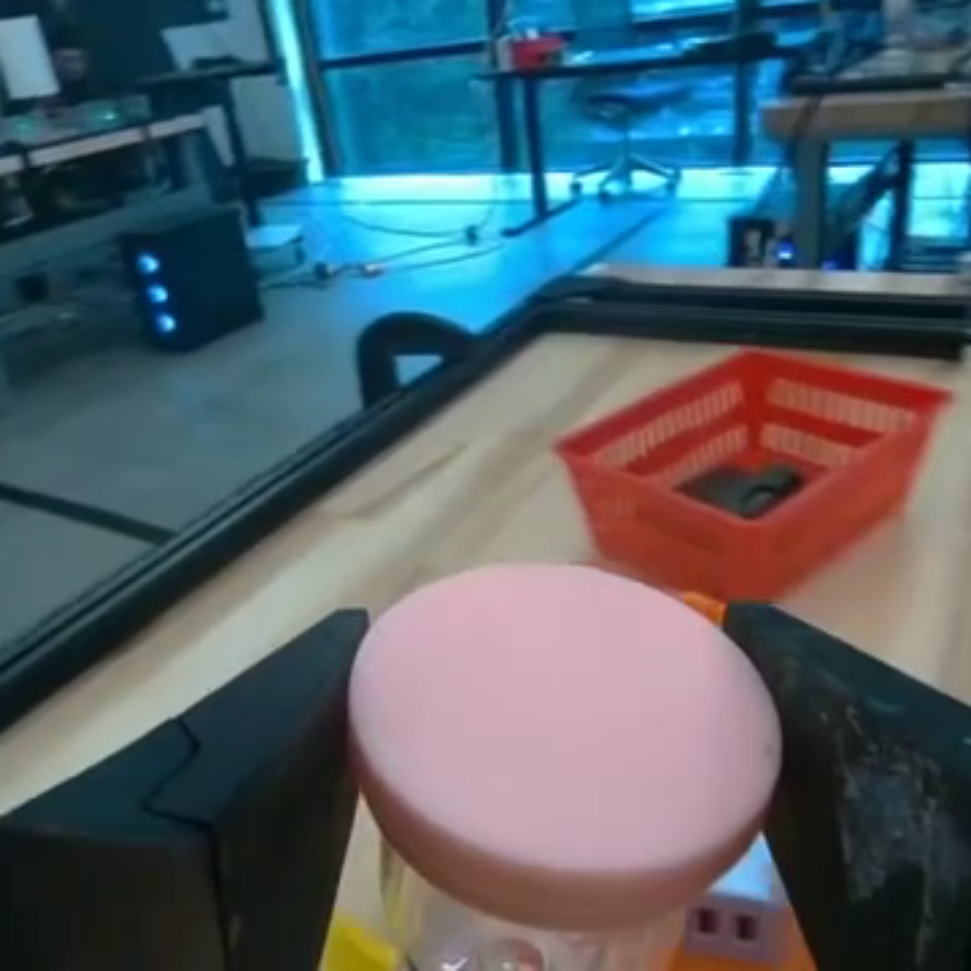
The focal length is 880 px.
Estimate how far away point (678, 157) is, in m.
4.735
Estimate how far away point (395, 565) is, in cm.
43.3
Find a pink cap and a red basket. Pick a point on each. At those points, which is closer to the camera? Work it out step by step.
Pink cap: pixel (567, 729), depth ≈ 8.6 cm
Red basket: pixel (832, 419), depth ≈ 44.1 cm
Compare the depths: 8.6 < 44.1
Answer: pink cap
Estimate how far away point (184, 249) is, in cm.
360.7
